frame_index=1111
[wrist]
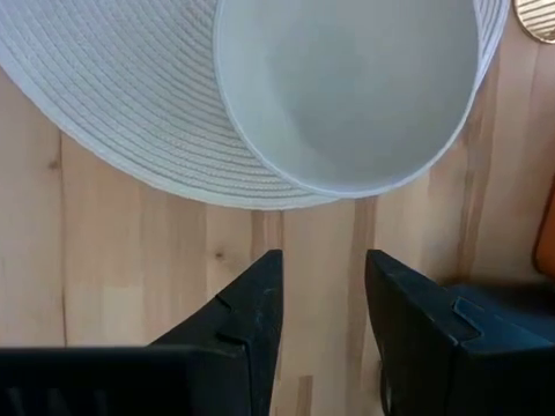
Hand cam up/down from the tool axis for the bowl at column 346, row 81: Up
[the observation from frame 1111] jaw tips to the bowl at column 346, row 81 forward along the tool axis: 188 mm
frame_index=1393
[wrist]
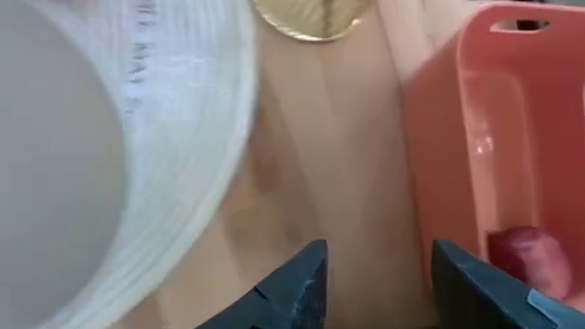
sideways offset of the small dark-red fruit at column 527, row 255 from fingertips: Right by 104 mm
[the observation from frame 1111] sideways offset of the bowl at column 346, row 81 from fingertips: Right by 24 mm
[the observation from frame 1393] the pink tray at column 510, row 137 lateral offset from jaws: Right by 124 mm
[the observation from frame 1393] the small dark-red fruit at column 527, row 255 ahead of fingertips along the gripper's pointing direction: 127 mm
